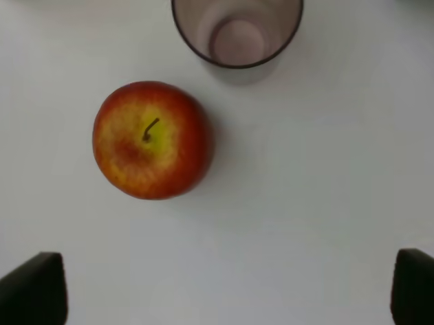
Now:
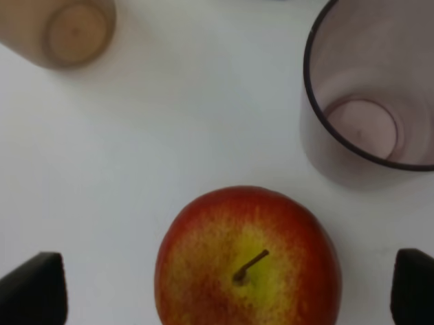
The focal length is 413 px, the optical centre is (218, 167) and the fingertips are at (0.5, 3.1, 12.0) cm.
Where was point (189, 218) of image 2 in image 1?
[112, 101]
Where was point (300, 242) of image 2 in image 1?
[181, 115]
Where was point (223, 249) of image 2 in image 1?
[134, 121]
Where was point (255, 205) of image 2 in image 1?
[154, 93]
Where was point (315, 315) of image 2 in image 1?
[189, 156]
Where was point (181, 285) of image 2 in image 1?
[108, 142]
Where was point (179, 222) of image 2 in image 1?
[105, 104]
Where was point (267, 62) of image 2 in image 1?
out of view
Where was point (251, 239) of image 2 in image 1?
[151, 114]
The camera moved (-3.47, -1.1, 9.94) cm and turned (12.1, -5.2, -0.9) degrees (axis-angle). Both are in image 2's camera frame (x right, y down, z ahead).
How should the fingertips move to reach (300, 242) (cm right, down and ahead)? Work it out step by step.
Same point in image 1: (181, 115)
Lens distortion: small
Corrected for the turn = (181, 115) rotated by (-12.1, 5.2, 0.9) degrees = (219, 202)
Shift in x = 219 - 300 = -81 px
Pixels from centre = 219 - 218 = 1 px
Depth = (focal length × move right - pixels from centre × move ahead) / shift = (413 × (-3.47) - 1 × 9.94) / (-81) = (-1433.11 - 9.94) / (-81) = -1443.05 / (-81) = 17.8 cm
Right of the camera = (x - centre x) × depth / focal length = (300 - 218) × 17.8 / 413 = 3.5 cm
Down from the camera = (y - centre y) × depth / focal length = (242 - 167) × 17.8 / 413 = 3.2 cm
From the fingertips = (right, down, depth) - fingertips = (3.5, 3.2, 17.8) - (0.5, 3.1, 12.0) = (3.0, 0.1, 5.8) cm
Between the fingers? no
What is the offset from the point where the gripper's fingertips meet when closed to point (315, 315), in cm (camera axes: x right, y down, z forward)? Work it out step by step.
Same point in image 1: (189, 156)
Lens distortion: small
Corrected for the turn = (189, 156) rotated by (-12.1, 5.2, 0.9) degrees = (226, 244)
Shift in x = 226 - 315 = -89 px
Pixels from centre = 226 - 218 = 8 px
Depth = (focal length × move right - pixels from centre × move ahead) / shift = (413 × (-3.47) - 8 × 9.94) / (-89) = (-1433.11 - 79.52) / (-89) = -1512.63 / (-89) = 17.0 cm
Right of the camera = (x - centre x) × depth / focal length = (315 - 218) × 17.0 / 413 = 4.0 cm
Down from the camera = (y - centre y) × depth / focal length = (315 - 167) × 17.0 / 413 = 6.1 cm
From the fingertips = (right, down, depth) - fingertips = (4.0, 6.1, 17.0) - (0.5, 3.1, 12.0) = (3.5, 3.0, 5.0) cm
Between the fingers? no
